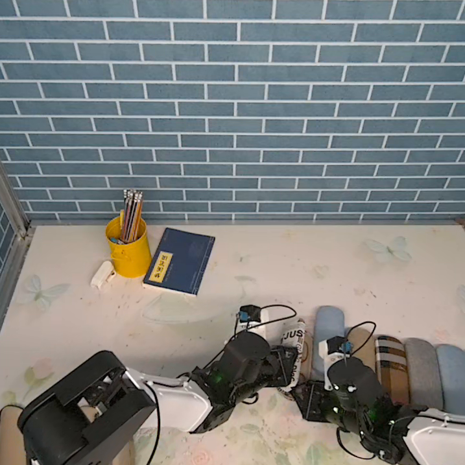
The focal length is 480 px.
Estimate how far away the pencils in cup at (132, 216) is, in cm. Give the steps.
Real size ≈ 12.3 cm
Endpoints: (131, 243), (133, 188)
Apparent size = √((133 − 131)² + (243 − 188)²) = 55 px
Depth = focal length × real size ÷ apparent size = 480 × 12.3 ÷ 55 = 107.3 cm
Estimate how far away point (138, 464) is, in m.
0.852
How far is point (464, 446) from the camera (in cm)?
55.7
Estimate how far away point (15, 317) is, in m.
1.059
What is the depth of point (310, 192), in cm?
119.4
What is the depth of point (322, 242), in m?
1.208
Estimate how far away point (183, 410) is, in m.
0.613
